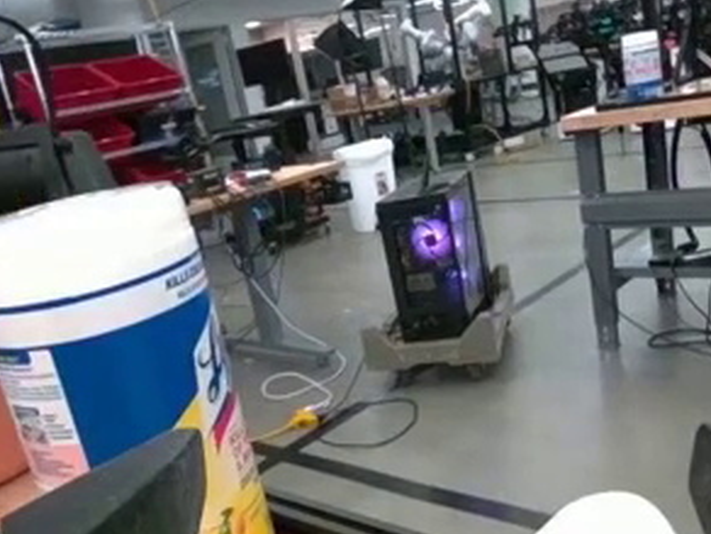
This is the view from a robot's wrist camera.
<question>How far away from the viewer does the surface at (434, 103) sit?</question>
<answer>Seen from the camera, the surface at (434, 103) lies at a depth of 4.74 metres.</answer>
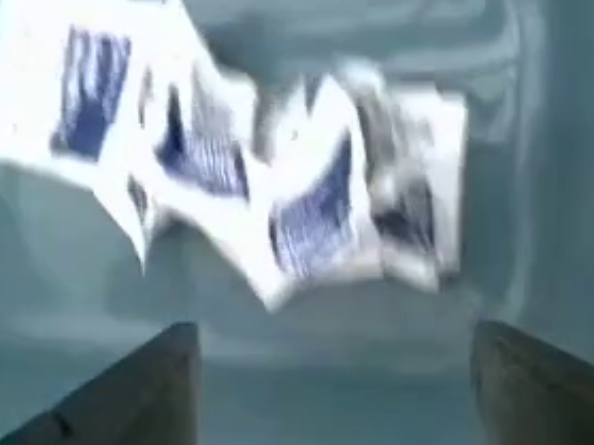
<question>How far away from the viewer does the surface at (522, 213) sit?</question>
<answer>Seen from the camera, the surface at (522, 213) lies at a depth of 0.17 metres.</answer>
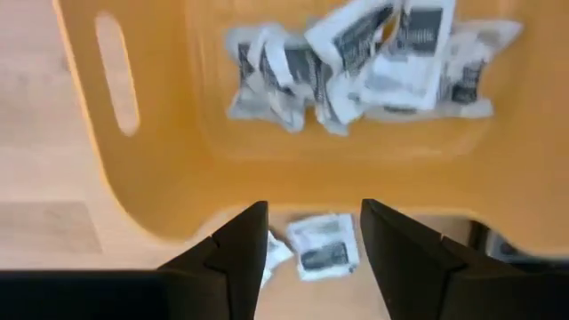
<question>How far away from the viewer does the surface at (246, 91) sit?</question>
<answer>Seen from the camera, the surface at (246, 91) lies at a depth of 0.17 metres.</answer>
